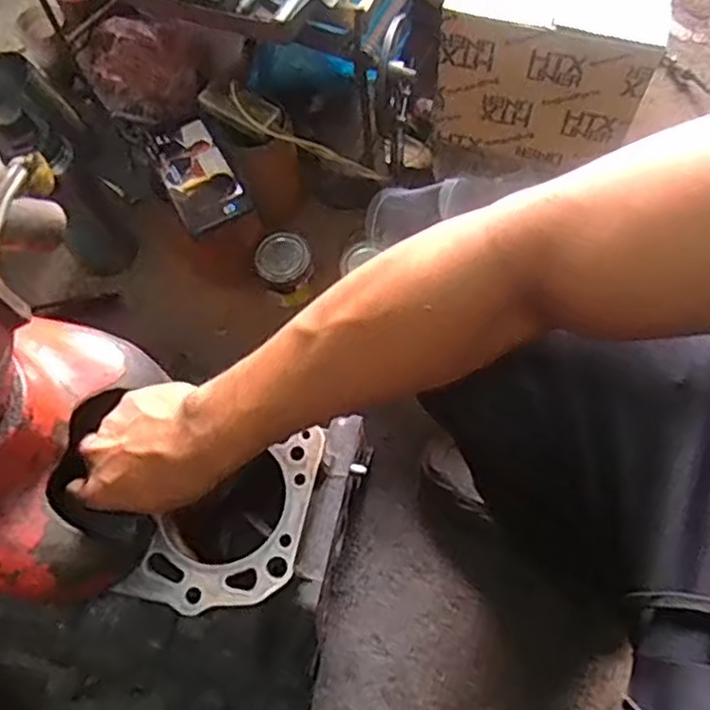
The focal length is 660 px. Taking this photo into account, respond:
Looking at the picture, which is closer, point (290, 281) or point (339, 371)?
point (339, 371)

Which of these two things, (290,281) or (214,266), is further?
(214,266)

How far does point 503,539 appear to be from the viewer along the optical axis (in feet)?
2.383

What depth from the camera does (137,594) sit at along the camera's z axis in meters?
0.540

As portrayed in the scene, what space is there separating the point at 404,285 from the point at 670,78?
902mm

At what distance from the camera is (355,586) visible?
2.527 ft

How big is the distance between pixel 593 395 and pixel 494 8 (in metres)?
0.408

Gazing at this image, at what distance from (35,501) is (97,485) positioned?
0.135 feet

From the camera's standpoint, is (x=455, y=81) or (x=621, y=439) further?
(x=455, y=81)

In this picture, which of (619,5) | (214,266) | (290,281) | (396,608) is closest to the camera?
(619,5)

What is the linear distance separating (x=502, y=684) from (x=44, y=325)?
568 mm

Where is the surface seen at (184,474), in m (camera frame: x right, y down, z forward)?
(-0.107, 0.073, 0.450)

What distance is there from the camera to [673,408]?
0.422 m

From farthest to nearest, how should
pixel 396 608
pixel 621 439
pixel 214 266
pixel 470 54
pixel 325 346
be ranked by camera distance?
pixel 214 266 > pixel 396 608 > pixel 470 54 > pixel 621 439 > pixel 325 346

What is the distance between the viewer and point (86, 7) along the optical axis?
0.966 meters

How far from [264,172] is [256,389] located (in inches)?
23.08

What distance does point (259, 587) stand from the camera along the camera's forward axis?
1.760 feet

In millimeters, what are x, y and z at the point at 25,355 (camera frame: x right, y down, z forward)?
(-229, -3, 492)

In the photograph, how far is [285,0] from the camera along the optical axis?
61.2 cm

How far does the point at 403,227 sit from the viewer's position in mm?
832

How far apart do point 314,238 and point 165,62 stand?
1.095 feet

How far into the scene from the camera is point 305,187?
3.064 ft

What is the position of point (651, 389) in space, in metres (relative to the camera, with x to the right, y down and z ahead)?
(0.191, 0.021, 0.421)
